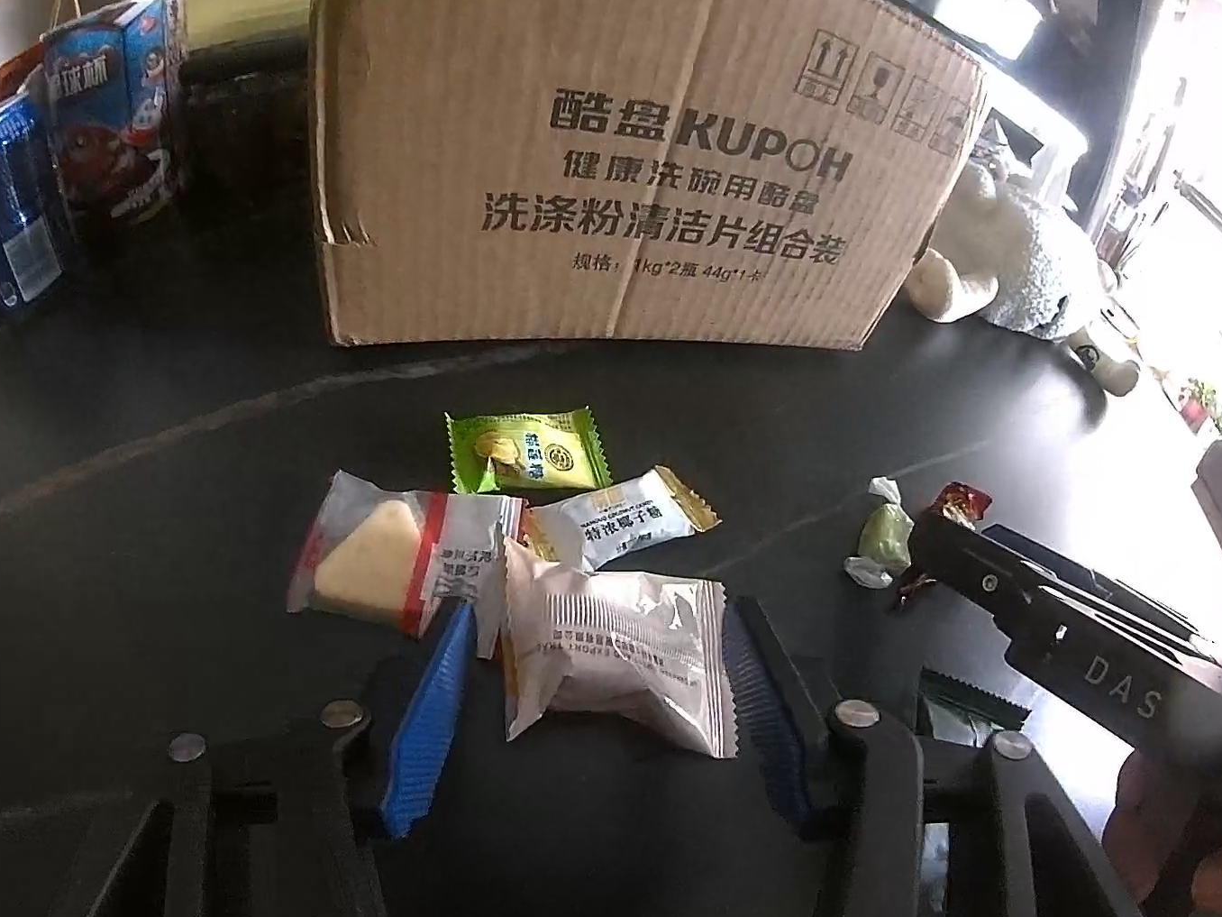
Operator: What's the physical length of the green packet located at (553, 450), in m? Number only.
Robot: 0.046
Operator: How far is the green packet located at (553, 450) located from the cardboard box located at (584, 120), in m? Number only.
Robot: 0.097
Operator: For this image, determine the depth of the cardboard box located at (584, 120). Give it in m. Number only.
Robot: 0.131
